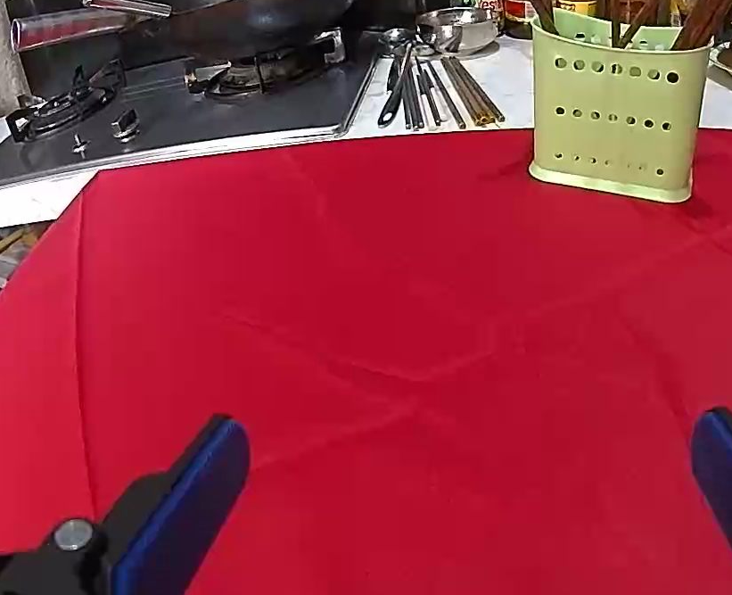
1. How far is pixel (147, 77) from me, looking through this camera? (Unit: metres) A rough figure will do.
~0.89 metres
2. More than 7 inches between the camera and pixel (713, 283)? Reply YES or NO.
YES
